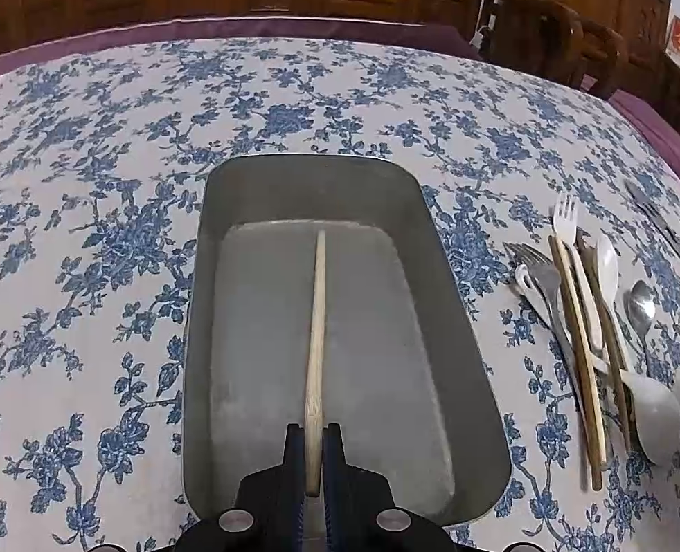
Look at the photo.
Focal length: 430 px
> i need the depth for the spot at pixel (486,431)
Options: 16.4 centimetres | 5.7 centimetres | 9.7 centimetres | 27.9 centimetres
16.4 centimetres
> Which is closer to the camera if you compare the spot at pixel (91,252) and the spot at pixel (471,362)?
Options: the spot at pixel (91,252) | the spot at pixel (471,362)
the spot at pixel (471,362)
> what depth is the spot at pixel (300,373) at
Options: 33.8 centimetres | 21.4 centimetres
21.4 centimetres
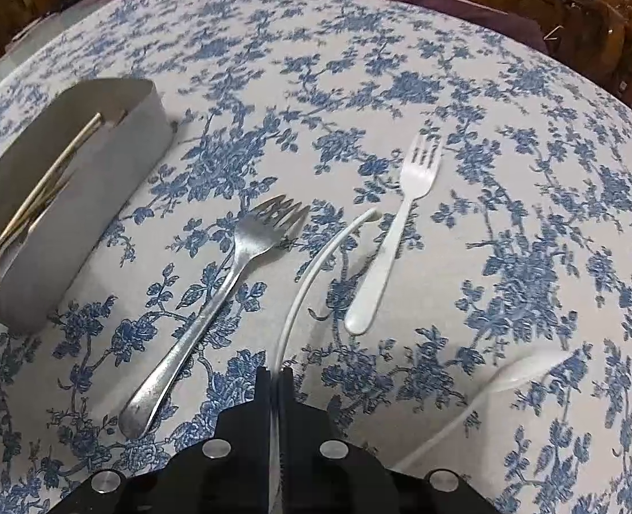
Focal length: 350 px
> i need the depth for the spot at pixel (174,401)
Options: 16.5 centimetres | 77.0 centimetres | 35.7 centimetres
16.5 centimetres
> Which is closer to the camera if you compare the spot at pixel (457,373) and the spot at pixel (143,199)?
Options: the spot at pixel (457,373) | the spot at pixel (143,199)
the spot at pixel (457,373)
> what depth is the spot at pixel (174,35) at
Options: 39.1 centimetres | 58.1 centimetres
39.1 centimetres
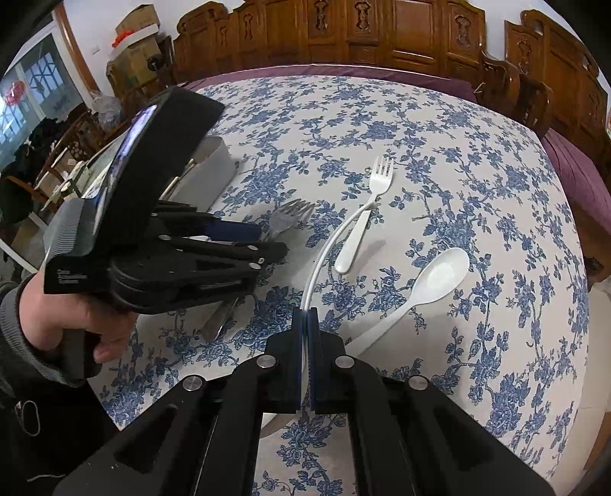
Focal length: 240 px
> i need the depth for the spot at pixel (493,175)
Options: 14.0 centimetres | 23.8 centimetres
23.8 centimetres
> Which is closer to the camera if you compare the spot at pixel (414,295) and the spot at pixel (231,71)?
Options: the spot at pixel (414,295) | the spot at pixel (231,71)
the spot at pixel (414,295)
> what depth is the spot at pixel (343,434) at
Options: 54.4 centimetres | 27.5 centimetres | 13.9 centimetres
13.9 centimetres
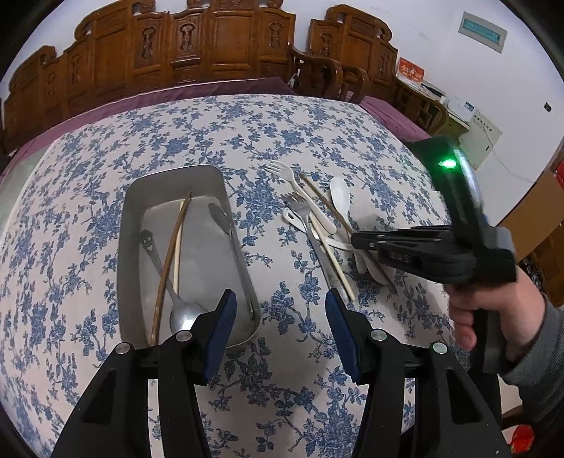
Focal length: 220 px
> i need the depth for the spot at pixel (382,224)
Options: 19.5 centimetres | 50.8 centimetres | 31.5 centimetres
31.5 centimetres
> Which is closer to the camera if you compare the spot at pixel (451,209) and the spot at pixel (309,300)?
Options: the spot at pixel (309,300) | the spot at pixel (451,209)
the spot at pixel (451,209)
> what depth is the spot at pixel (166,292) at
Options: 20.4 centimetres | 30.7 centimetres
20.4 centimetres
